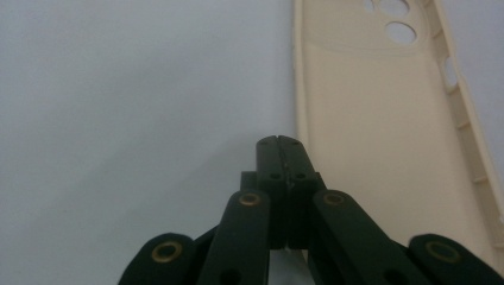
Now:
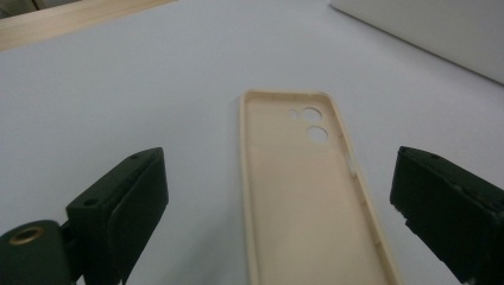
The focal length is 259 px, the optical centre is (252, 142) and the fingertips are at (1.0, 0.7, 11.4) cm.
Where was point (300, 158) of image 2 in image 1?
[376, 63]
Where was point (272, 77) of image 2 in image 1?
out of view
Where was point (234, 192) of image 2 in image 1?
[285, 102]
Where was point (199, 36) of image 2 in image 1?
out of view
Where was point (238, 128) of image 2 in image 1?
[292, 21]
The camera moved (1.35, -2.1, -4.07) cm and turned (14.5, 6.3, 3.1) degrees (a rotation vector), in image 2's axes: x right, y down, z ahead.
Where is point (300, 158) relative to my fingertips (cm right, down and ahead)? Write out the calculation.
Same point in image 1: (376, 63)
Lens distortion: small
With the camera's turn undone = (376, 63) rotated by (-14.5, -6.3, -3.1) degrees = (336, 128)
Shift in x = 336 - 300 = 36 px
Pixels from centre = 336 - 252 = 84 px
Depth = (focal length × move right - pixels from centre × move ahead) / shift = (259 × 1.35 - 84 × (-4.07)) / 36 = (349.65 - (-341.88)) / 36 = 691.53 / 36 = 19.2 cm
Right of the camera = (x - centre x) × depth / focal length = (300 - 252) × 19.2 / 259 = 3.6 cm
Down from the camera = (y - centre y) × depth / focal length = (158 - 142) × 19.2 / 259 = 1.2 cm
From the fingertips = (right, down, depth) - fingertips = (3.6, 1.2, 19.2) - (1.0, 0.7, 11.4) = (2.6, 0.5, 7.8) cm
Would closing now pinch that exact spot? no
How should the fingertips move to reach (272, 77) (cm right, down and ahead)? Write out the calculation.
Same point in image 1: out of view, so can't triangulate
Depth ≈ 24.7 cm
Right of the camera = (x - centre x) × depth / focal length = (272 - 252) × 24.7 / 259 = 1.9 cm
Down from the camera = (y - centre y) × depth / focal length = (77 - 142) × 24.7 / 259 = -6.2 cm
From the fingertips = (right, down, depth) - fingertips = (1.9, -6.2, 24.7) - (1.0, 0.7, 11.4) = (0.9, -6.9, 13.3) cm
Would closing now pinch that exact spot? no
